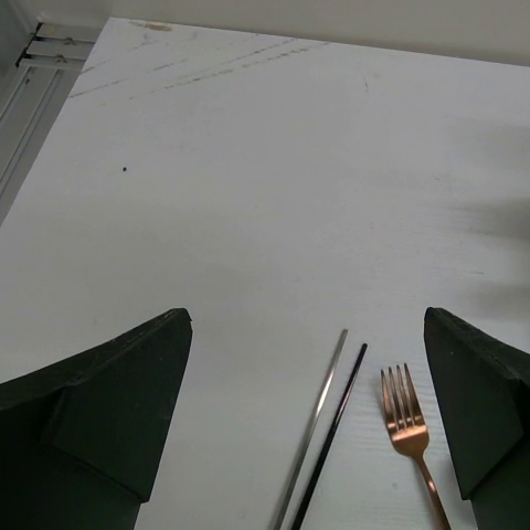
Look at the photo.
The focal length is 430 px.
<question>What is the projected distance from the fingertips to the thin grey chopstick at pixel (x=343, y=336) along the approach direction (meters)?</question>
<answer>~0.086 m</answer>
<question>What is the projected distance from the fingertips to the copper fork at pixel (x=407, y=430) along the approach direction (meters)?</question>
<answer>~0.020 m</answer>
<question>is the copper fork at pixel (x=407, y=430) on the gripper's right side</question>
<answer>yes</answer>
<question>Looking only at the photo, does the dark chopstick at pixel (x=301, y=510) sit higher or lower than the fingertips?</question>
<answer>lower</answer>
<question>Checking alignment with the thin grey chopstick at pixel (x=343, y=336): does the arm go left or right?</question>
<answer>right</answer>
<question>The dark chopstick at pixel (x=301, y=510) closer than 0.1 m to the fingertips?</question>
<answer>no</answer>
